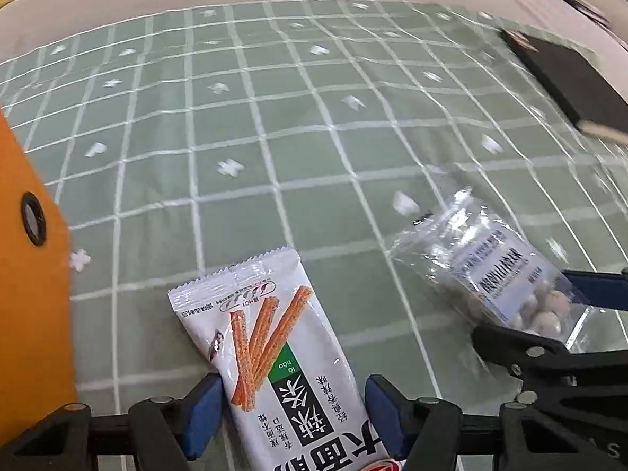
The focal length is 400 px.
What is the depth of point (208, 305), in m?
0.160
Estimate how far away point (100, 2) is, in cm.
40.7
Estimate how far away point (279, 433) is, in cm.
13.7
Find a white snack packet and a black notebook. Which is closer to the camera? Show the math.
White snack packet: pixel (254, 317), depth ≈ 15.6 cm
Black notebook: pixel (593, 106), depth ≈ 29.9 cm
Compare the depths: 15.6 < 29.9
Closer: white snack packet
